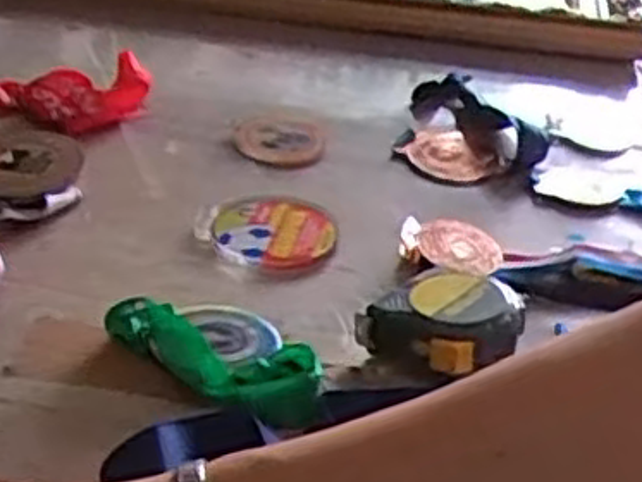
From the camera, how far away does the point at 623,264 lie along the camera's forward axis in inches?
23.45

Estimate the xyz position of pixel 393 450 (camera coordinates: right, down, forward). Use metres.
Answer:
(0.023, 0.066, 0.337)

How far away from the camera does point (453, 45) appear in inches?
35.45

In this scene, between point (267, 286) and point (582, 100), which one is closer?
point (267, 286)

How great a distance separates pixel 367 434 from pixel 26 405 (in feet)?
0.624

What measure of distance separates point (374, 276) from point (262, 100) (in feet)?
0.782

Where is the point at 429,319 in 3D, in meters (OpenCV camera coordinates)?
(0.050, 0.036, 0.489)

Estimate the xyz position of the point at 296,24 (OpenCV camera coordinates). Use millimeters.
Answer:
(-20, -180, 901)

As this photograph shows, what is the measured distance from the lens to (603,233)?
0.640 meters

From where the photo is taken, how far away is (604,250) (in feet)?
2.016

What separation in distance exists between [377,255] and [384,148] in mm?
136

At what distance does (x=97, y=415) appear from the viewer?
46.7cm

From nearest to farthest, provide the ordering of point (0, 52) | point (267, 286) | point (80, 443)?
point (80, 443) → point (267, 286) → point (0, 52)

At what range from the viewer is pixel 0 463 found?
1.457ft

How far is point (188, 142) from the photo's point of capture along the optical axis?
28.08 inches

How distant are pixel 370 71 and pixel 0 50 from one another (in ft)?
0.963

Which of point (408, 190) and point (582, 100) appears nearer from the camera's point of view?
point (408, 190)

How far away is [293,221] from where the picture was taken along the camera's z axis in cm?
61.8

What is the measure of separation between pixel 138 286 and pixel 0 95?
231 millimetres

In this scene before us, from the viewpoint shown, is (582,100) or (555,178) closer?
(555,178)

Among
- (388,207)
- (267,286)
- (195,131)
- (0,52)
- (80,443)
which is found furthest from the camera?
(0,52)

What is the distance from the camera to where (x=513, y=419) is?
0.326 metres

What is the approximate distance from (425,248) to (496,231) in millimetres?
53
